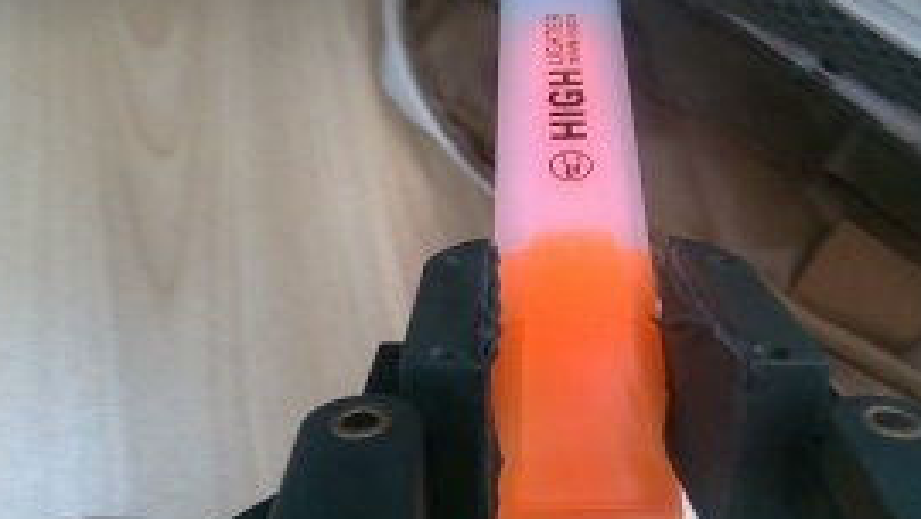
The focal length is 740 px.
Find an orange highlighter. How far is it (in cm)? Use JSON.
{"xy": [588, 479], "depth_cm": 7.9}
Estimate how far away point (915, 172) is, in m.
0.173
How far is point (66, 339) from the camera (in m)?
0.166
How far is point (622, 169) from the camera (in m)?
0.102
